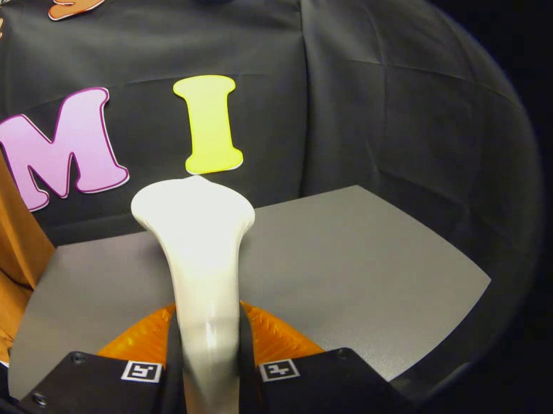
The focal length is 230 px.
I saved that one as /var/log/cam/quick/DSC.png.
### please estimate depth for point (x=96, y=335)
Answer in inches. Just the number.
5.2

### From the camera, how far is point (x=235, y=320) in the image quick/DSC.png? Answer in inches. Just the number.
4.3

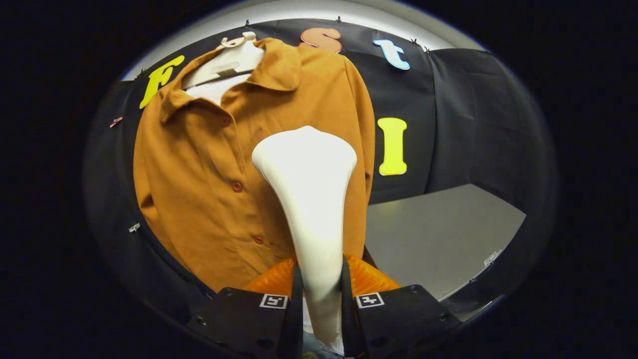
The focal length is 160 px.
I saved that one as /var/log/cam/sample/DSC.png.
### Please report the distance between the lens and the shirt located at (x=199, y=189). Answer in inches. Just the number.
7.3

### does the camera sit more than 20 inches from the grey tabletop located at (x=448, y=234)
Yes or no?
no

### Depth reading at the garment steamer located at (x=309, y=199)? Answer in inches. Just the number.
4.6

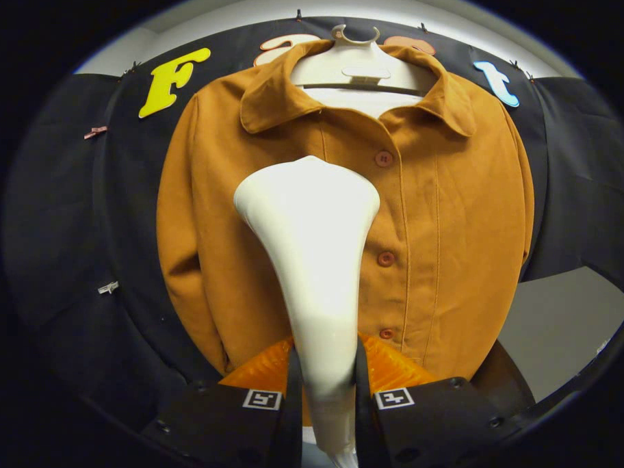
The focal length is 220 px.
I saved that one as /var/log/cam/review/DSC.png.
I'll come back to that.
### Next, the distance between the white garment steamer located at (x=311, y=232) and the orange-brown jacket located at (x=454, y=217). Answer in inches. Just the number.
5.9

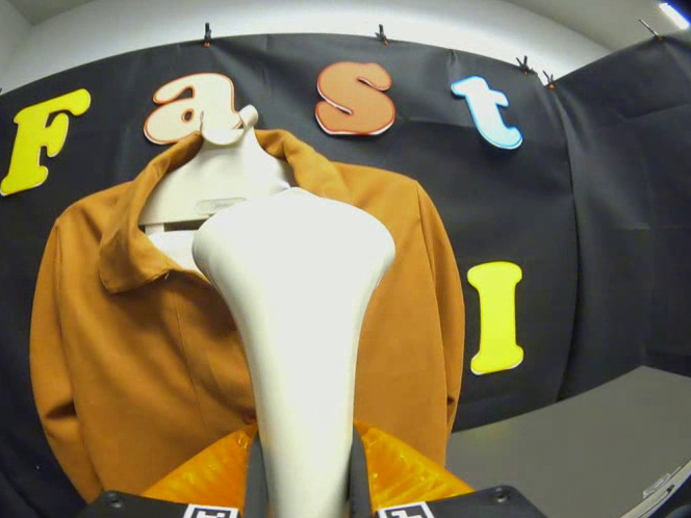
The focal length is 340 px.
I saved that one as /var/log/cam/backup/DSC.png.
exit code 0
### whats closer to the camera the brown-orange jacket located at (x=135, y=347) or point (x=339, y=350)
point (x=339, y=350)

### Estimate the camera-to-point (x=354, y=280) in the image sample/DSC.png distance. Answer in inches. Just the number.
3.5

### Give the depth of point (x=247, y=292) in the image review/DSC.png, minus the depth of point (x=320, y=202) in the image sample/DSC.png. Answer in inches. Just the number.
3.2

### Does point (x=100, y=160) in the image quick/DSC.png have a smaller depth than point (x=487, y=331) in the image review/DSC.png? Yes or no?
no

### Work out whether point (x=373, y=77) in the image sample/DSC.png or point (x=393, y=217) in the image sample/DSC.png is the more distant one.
point (x=373, y=77) in the image sample/DSC.png

